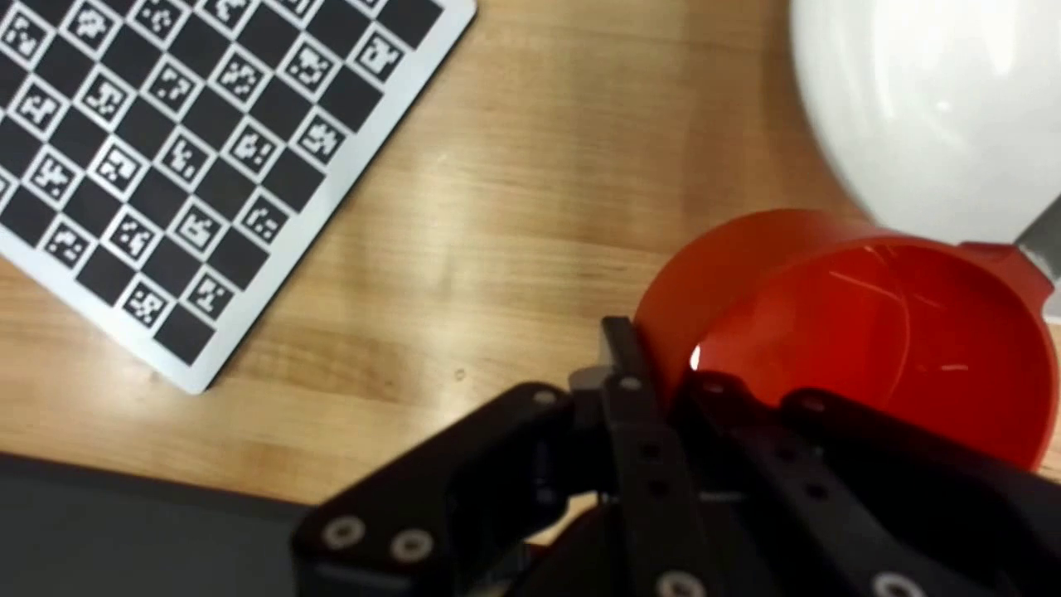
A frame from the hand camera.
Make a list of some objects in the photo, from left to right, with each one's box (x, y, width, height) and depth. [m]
black and white checkerboard: [0, 0, 475, 392]; 0.245 m
white bowl: [791, 0, 270, 243]; 0.224 m

